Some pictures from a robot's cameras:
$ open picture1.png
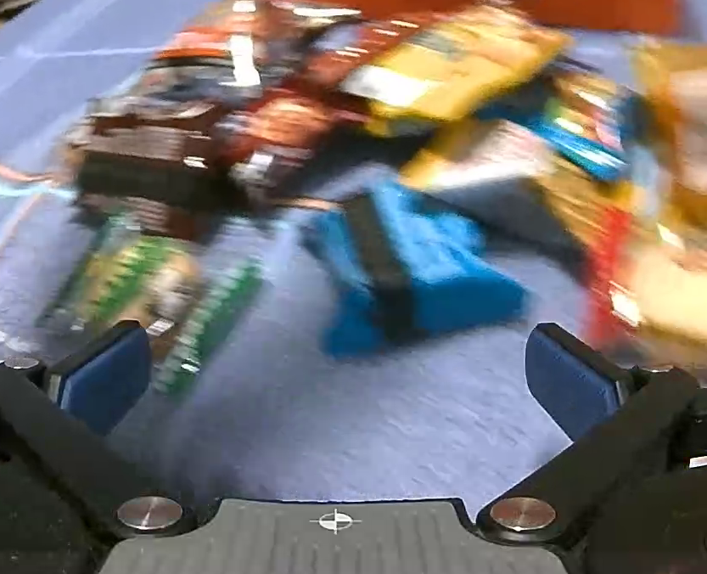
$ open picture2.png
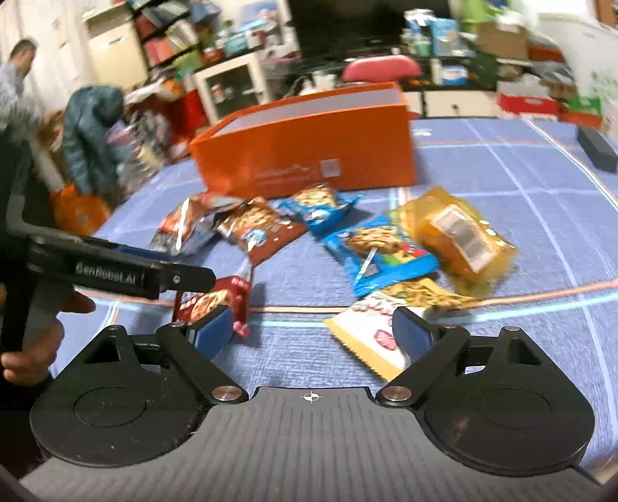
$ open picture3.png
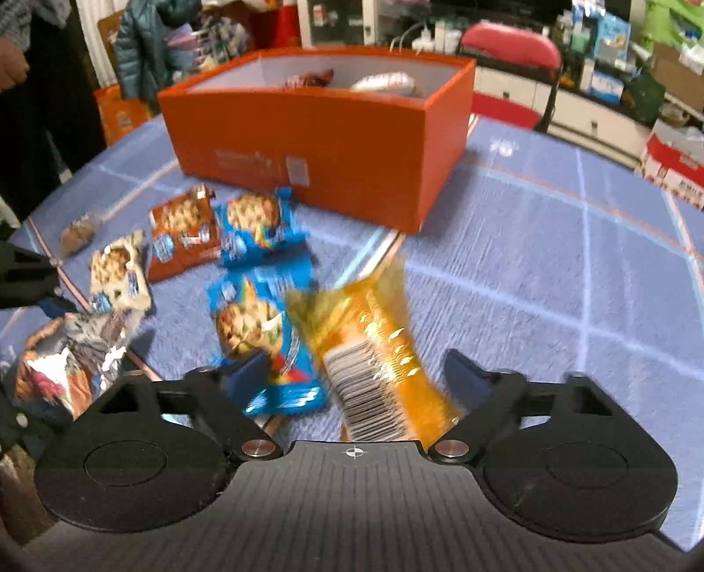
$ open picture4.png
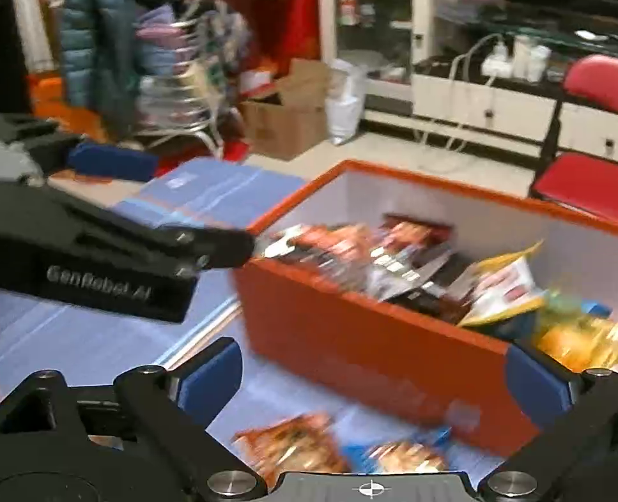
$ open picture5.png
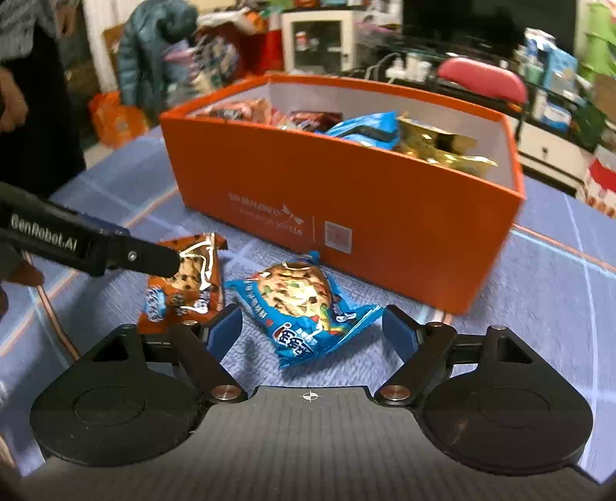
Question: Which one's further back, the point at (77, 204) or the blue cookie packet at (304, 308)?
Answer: the point at (77, 204)

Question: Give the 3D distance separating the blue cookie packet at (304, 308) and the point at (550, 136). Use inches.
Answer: 56.0 in

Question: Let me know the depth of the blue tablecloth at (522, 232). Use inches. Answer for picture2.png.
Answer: 9.1 in

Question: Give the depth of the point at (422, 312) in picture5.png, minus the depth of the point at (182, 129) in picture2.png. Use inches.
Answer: -59.3 in

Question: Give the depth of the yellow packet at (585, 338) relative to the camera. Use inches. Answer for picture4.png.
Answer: 10.1 in

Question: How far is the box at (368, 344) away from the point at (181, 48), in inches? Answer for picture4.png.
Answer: 52.5 in

